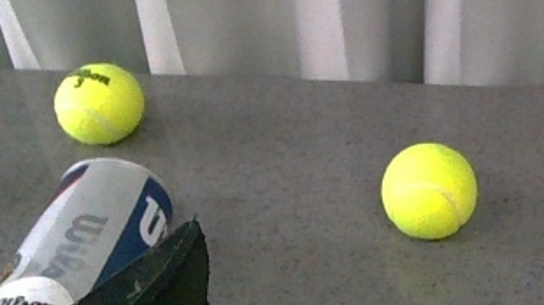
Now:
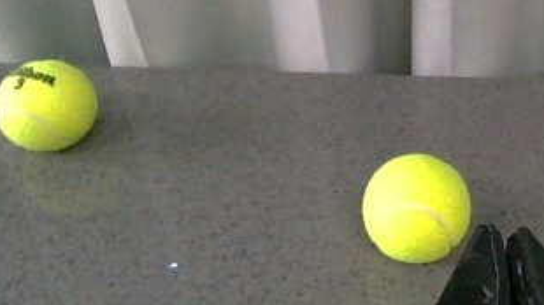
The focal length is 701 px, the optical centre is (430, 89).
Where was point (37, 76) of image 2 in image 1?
[94, 76]
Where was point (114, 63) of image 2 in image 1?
[155, 72]
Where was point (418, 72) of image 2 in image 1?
[430, 81]
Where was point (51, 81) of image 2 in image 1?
[106, 81]
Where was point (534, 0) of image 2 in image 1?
[536, 15]
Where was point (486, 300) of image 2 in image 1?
on the gripper
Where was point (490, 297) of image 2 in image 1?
on the gripper
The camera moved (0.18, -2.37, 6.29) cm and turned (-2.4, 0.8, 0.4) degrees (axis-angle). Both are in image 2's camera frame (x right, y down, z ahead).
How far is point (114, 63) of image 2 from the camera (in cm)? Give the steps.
Match in image 1: (155, 72)
Lens distortion: small
Corrected for the turn = (155, 72) rotated by (2.4, -0.8, -0.4) degrees = (143, 44)
Disparity in x = 143 - 114 = 29 px
Pixels from centre = 143 - 430 = -287 px
Depth = (focal length · move right - pixels from centre · move ahead) / disparity = (701 · 0.18 - (-287) · 6.29) / 29 = (126.18 - (-1805.23)) / 29 = 1931.41 / 29 = 66.6 cm
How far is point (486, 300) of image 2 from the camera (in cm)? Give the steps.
Match in image 1: it moves with the camera, so can't triangulate
Depth ≈ 8.1 cm
